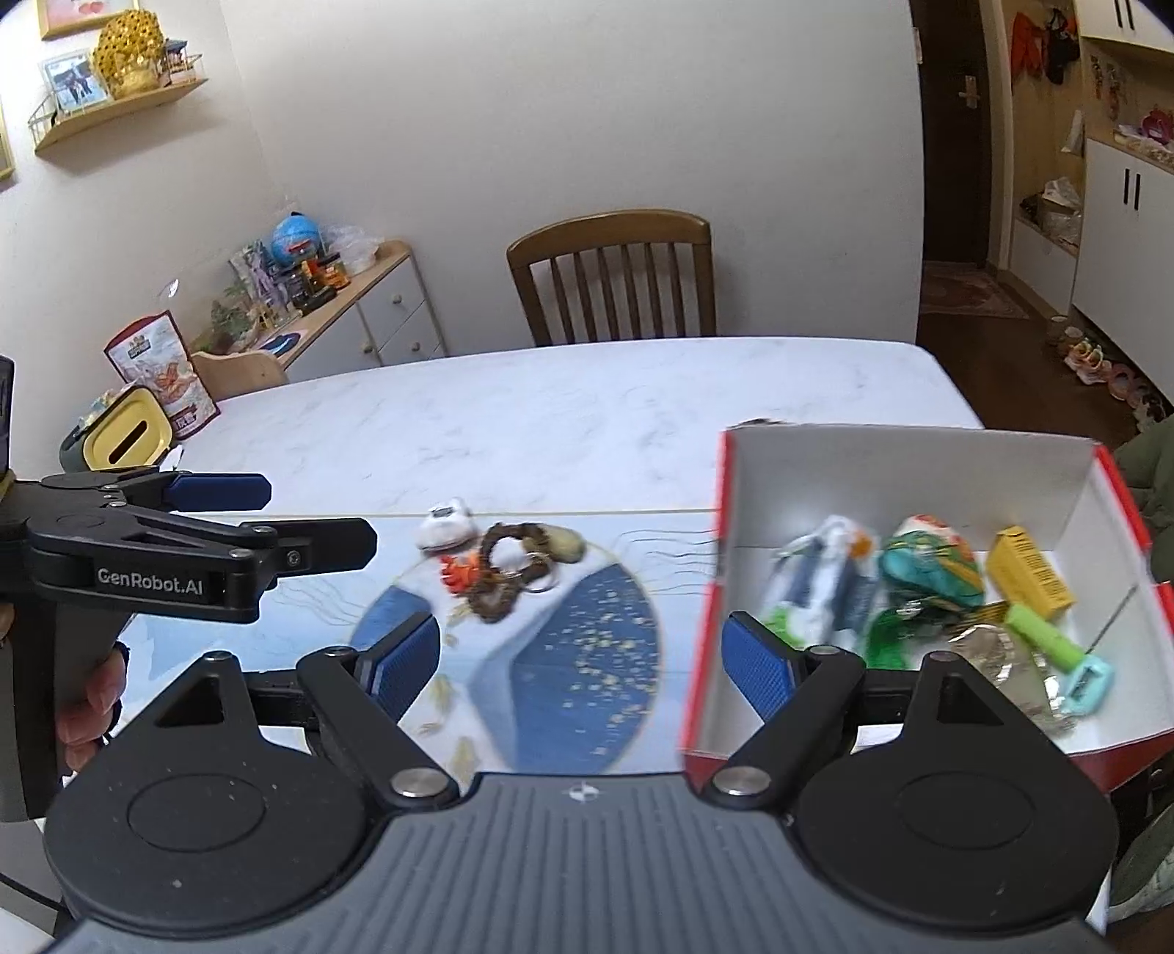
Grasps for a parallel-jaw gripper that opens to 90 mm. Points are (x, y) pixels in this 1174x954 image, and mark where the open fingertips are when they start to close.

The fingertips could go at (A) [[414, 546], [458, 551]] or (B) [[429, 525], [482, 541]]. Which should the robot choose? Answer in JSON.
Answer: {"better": "B", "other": "slips"}

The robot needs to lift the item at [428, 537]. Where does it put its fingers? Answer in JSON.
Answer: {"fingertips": [[445, 558], [468, 499]]}

